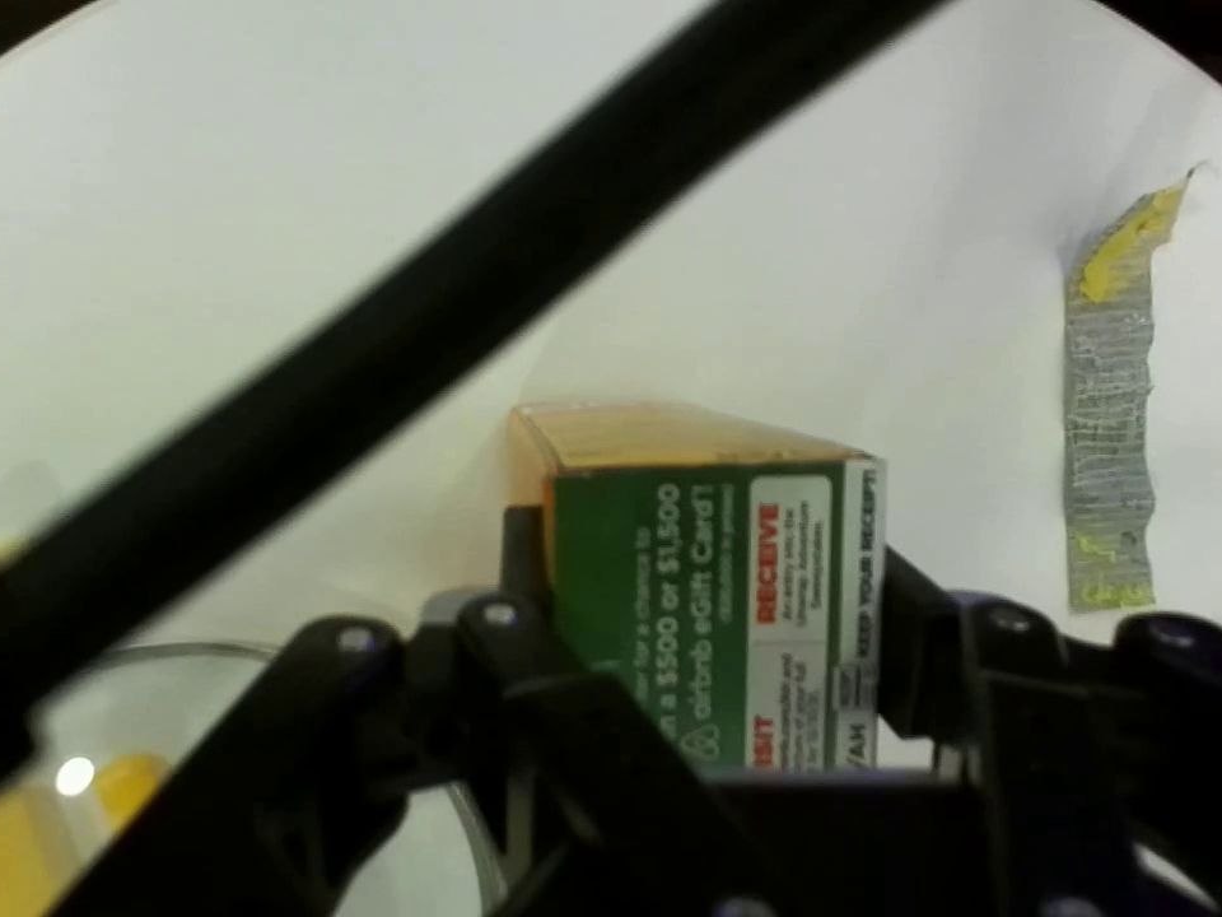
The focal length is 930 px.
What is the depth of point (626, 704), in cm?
9.9
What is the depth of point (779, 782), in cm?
9.7
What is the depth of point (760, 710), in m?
0.14
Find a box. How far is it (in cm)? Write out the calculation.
Location: (709, 507)
Edge pixels: (553, 582), (880, 592)
Size in the image = √((880 − 553)² + (592 − 582)²) = 327 px
True size ≈ 4.8 cm
Distance from the camera = focal length × true size ÷ size in the image = 930 × 4.8 ÷ 327 = 13.7 cm
